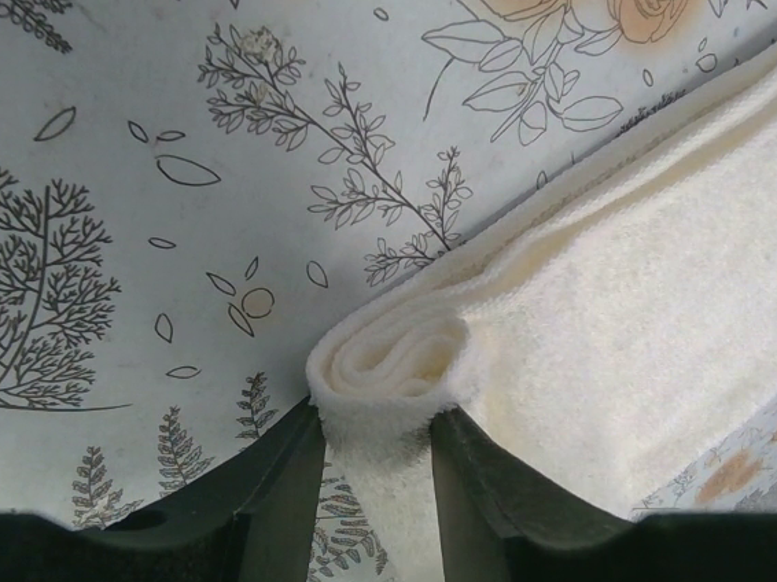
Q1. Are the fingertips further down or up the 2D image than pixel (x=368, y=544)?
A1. up

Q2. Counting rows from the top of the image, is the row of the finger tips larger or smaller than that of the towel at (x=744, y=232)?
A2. larger

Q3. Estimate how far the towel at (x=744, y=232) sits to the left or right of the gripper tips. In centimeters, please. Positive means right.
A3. +11.4

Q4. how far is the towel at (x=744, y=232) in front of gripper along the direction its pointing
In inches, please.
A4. 2.4

